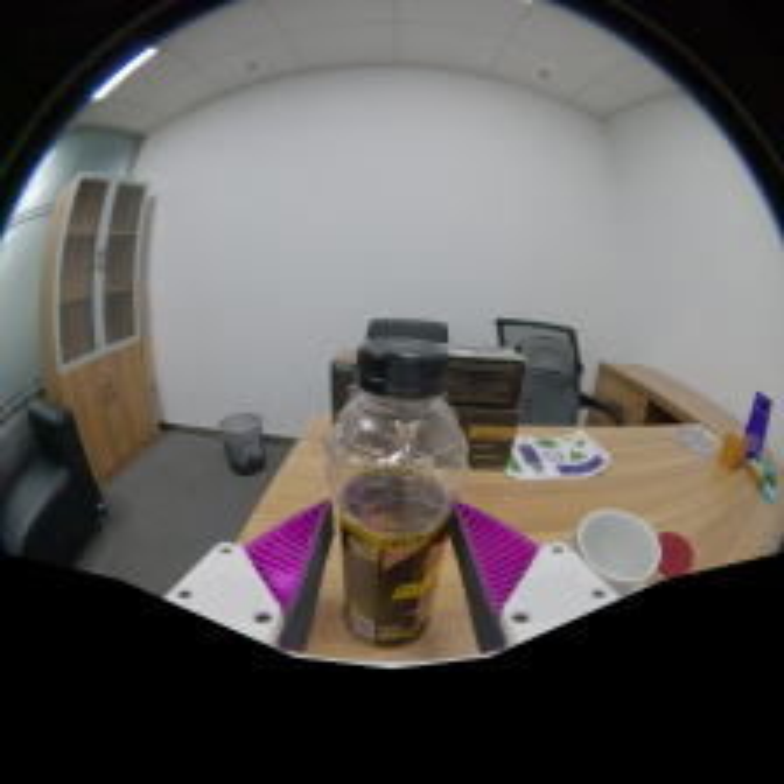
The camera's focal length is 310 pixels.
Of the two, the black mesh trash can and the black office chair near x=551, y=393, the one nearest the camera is the black office chair.
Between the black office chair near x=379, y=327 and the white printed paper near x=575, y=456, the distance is 107 centimetres.
